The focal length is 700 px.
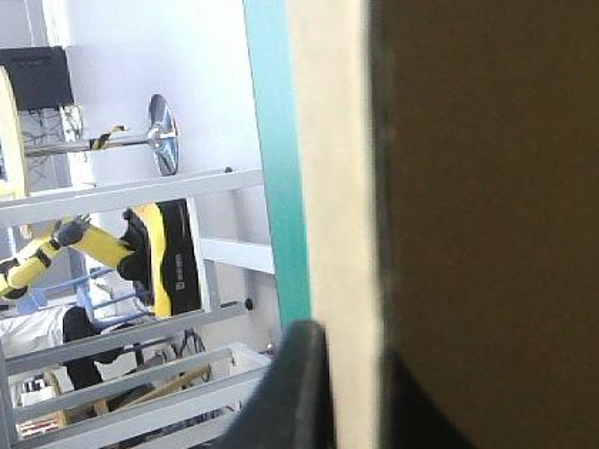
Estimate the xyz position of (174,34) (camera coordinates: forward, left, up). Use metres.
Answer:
(3.105, 0.550, 0.840)

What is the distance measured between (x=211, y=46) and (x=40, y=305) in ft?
5.613

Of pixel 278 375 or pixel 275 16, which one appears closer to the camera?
pixel 278 375

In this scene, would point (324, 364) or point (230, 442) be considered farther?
point (324, 364)

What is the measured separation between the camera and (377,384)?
9.2cm

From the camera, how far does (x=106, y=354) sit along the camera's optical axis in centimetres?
308.5

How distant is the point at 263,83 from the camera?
580 mm

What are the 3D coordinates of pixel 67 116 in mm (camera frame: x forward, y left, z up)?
(5020, 1626, 767)

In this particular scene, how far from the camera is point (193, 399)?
1.759 m

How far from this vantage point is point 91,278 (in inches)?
140.92

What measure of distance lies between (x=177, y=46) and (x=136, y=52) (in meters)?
0.651

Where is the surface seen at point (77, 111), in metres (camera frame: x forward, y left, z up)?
(5.036, 1.563, 0.801)

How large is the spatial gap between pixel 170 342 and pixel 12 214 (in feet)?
5.102

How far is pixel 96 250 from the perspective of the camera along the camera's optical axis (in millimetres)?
3346

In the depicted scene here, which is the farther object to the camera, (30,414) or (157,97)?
(157,97)

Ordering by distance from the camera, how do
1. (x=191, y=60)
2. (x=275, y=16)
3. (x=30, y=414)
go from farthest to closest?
(x=191, y=60), (x=30, y=414), (x=275, y=16)

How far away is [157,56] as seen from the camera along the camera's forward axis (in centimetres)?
337.1

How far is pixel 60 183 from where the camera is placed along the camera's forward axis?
5.004 meters

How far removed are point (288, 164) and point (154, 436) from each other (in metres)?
1.594

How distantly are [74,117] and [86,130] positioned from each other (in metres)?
0.156

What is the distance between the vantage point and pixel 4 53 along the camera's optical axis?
4856mm

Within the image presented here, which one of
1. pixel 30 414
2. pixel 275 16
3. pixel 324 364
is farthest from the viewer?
pixel 30 414
